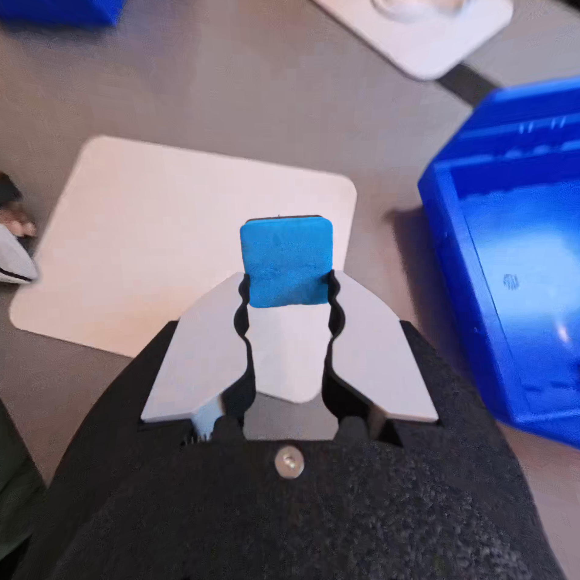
Depth estimate for the grey table @ (x=218, y=93), please. Use cm. A rough figure will do. Format: JSON

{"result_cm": 30}

Which one is closer up, the spot at pixel (x=474, y=503) or the square blue eraser @ (x=285, y=262)? Format: JSON

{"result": "spot at pixel (x=474, y=503)"}

Straight-line distance, the grey table @ (x=218, y=93) to the spot at pixel (x=125, y=309), in cm? A rough figure will do. Format: JSON

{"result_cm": 28}

Compute the depth of the spot at pixel (x=148, y=130) in camera coordinates. Use cm. A rough figure will do. Format: JSON

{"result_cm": 29}

Give me the range from the camera to the spot at pixel (x=297, y=277). Use cm. A rough figure will do. Format: JSON

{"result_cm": 14}

